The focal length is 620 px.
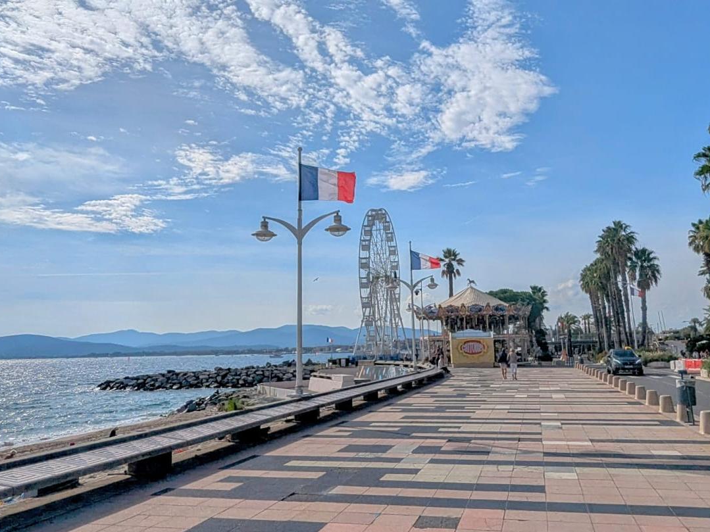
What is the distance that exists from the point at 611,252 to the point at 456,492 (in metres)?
67.2

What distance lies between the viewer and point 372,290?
57.7m

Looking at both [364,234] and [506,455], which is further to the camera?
[364,234]

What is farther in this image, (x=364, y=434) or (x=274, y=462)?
(x=364, y=434)

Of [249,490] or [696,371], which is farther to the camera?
[696,371]

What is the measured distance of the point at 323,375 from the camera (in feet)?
125

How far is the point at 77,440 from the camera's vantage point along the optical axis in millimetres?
23851

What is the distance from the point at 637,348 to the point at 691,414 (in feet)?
190

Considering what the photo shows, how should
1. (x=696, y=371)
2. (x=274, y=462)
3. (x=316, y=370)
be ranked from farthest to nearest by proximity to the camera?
(x=316, y=370)
(x=696, y=371)
(x=274, y=462)

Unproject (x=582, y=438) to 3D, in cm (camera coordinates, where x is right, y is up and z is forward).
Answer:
(411, -312, 1119)

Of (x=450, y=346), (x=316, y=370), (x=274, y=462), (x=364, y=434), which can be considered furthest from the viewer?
(x=316, y=370)

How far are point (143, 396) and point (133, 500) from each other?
57.4m

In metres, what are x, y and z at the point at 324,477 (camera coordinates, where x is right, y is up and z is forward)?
(-0.41, -2.79, 8.14)

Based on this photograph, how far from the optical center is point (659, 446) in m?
10.1

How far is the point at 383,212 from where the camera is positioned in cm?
5756

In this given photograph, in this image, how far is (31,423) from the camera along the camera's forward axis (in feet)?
132

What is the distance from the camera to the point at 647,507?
638 cm

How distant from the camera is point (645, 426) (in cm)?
1259

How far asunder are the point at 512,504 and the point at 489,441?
451cm

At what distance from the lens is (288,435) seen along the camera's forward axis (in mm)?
12294

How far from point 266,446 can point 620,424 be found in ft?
24.4

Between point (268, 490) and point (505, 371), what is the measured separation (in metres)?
27.9

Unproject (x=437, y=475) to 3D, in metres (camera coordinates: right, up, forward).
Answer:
(1.08, -2.74, 8.07)
